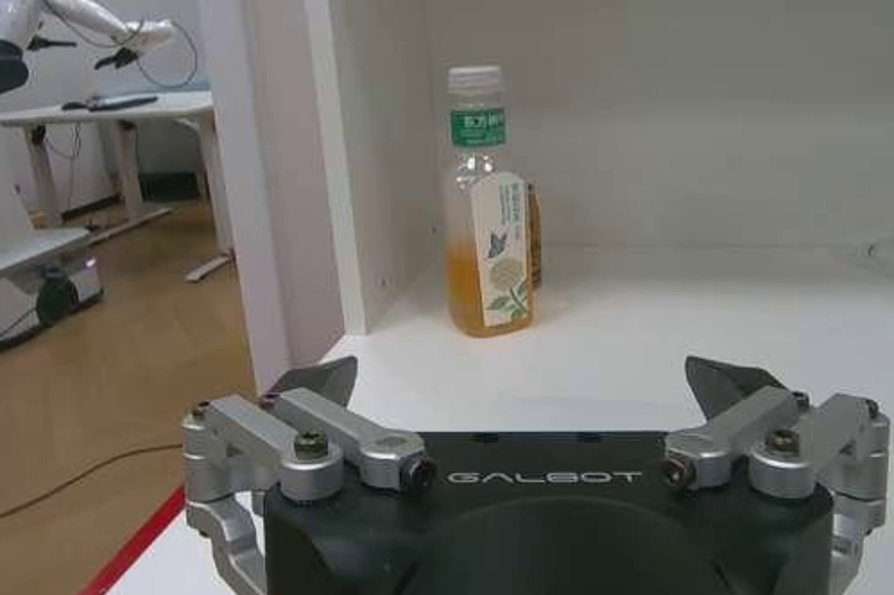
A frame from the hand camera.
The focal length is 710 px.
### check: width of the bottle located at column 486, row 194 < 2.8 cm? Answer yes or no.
no

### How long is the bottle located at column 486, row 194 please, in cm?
20.4 cm end to end.

